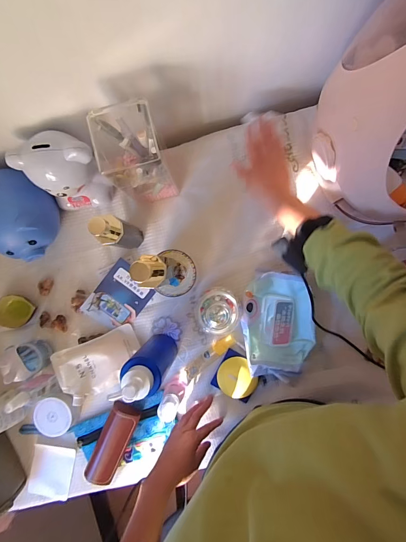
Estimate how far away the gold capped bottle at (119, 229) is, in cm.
53.7
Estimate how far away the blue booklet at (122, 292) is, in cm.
61.5
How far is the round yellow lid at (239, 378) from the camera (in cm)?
59.5
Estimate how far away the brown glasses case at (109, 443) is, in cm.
60.5
